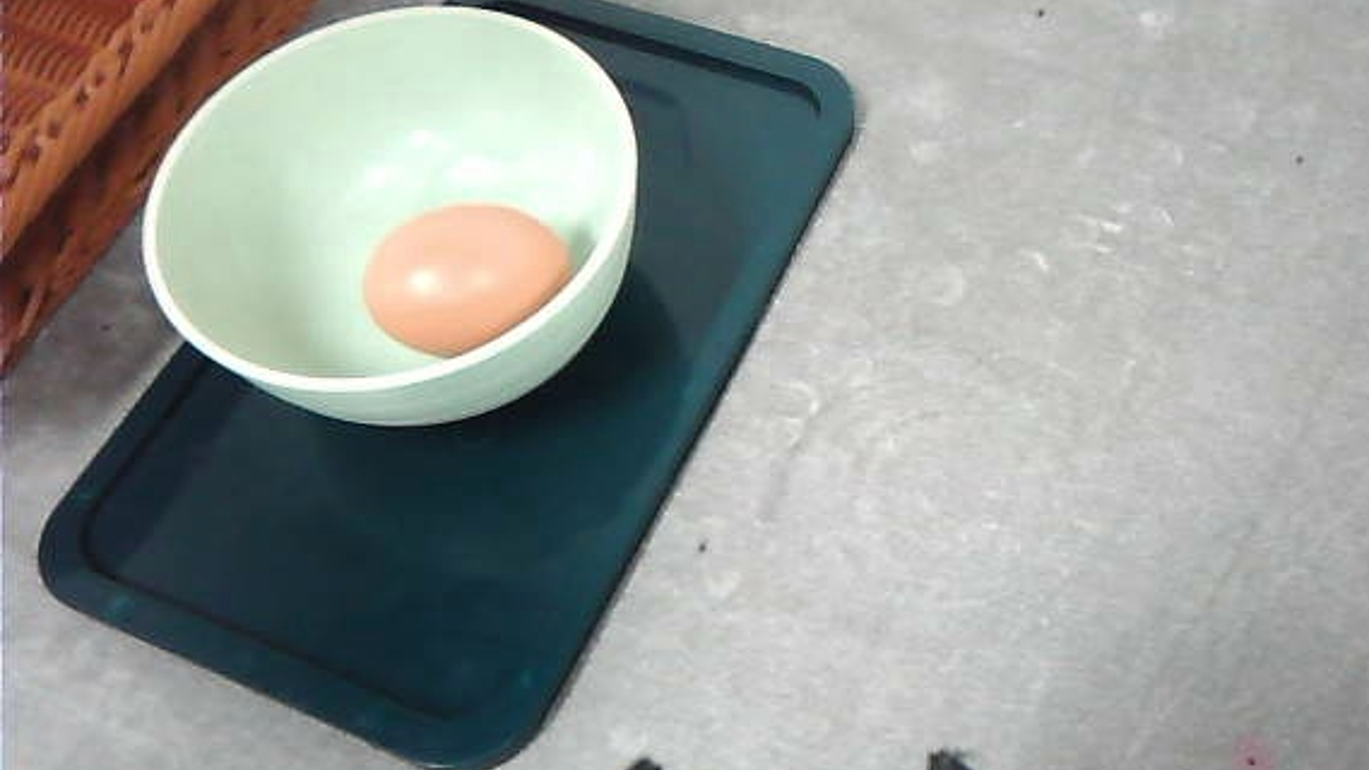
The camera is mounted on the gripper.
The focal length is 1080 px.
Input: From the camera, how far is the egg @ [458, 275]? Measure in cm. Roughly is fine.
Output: 31 cm
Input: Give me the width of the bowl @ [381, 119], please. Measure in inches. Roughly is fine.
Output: 5 in
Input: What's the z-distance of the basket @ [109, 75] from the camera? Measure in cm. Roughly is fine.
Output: 31 cm
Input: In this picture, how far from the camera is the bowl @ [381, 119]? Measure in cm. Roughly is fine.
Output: 34 cm
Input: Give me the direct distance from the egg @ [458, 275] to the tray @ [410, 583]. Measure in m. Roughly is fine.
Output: 0.09 m
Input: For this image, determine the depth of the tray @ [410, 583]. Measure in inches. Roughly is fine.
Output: 12 in
